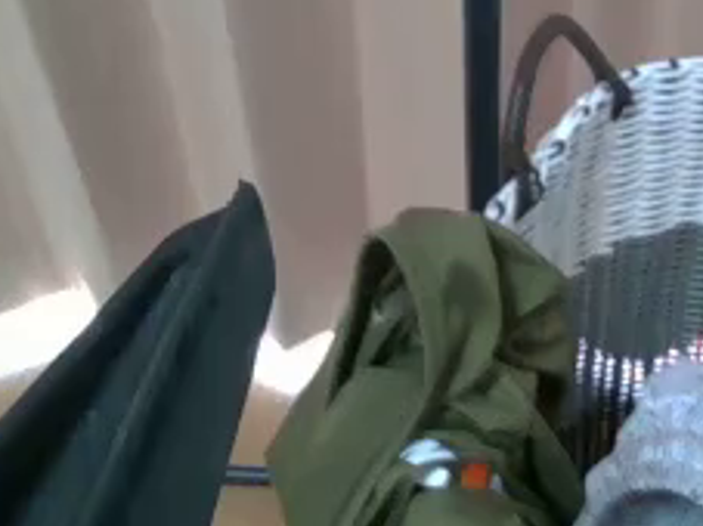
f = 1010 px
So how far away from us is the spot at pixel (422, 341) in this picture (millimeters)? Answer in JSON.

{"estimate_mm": 411}

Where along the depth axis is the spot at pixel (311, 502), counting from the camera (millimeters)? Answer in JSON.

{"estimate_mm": 425}

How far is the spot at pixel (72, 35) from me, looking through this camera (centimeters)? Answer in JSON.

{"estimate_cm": 99.0}

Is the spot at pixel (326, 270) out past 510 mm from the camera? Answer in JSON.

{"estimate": true}

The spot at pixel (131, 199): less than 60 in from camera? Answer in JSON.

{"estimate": true}

